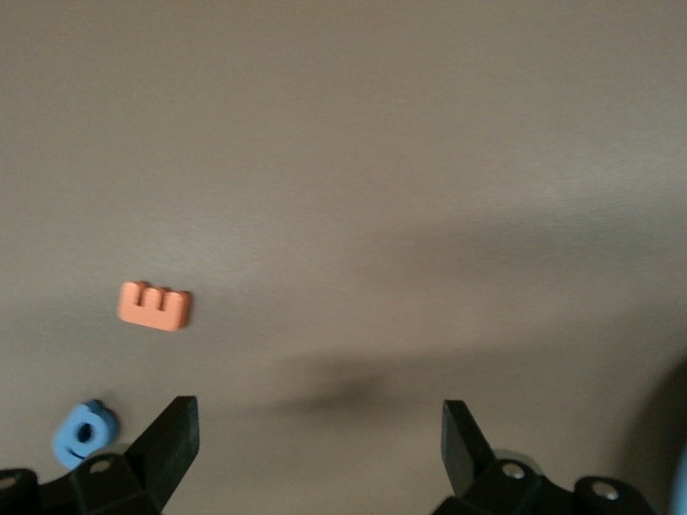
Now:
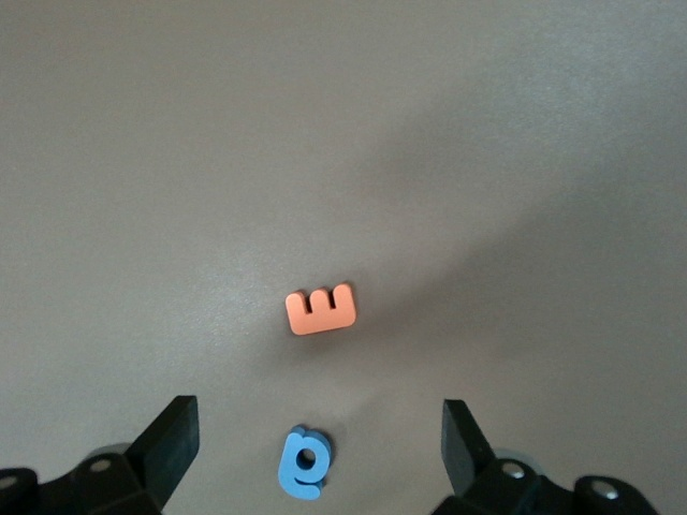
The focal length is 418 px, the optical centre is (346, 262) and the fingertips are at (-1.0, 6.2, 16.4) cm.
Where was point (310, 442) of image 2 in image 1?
[94, 419]
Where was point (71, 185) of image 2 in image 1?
out of view
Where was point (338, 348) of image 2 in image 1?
[145, 344]
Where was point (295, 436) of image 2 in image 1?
[83, 408]
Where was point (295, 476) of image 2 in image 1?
[69, 445]
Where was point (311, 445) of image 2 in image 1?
[94, 422]
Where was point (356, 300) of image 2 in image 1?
[188, 314]
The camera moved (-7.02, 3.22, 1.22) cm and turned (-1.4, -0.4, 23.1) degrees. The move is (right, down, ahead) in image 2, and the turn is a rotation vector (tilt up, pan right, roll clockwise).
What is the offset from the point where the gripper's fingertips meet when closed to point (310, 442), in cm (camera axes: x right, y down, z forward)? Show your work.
Match in image 1: (94, 419)
Lens distortion: small
With the camera's turn undone = (94, 419) rotated by (1.4, 0.4, -23.1) degrees = (179, 491)
Disparity in x = 179 − 310 = -131 px
Pixels from centre = 179 − 346 = -167 px
Depth = (focal length × move right − pixels from centre × move ahead) / disparity = (418 × (-7.02) − (-167) × 1.22) / (-131) = (-2934.36 − (-203.74)) / (-131) = -2730.62 / (-131) = 20.8 cm
Right of the camera = (x − centre x) × depth / focal length = (310 − 346) × 20.8 / 418 = -1.8 cm
Down from the camera = (y − centre y) × depth / focal length = (442 − 262) × 20.8 / 418 = 9.0 cm
Offset = (right, down, depth) − fingertips = (-1.8, 9.0, 20.8) − (-1.0, 6.2, 16.4) = (-0.8, 2.8, 4.4) cm
Between the fingers? no
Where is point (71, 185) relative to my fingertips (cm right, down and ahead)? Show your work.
Match in image 1: out of view, so can't triangulate
Depth ≈ 21.3 cm
Right of the camera ≈ -14.2 cm
Down from the camera ≈ -4.0 cm
Offset = (right, down, depth) − fingertips = (-14.2, -4.0, 21.3) − (-1.0, 6.2, 16.4) = (-13.2, -10.2, 4.9) cm
Between the fingers? no
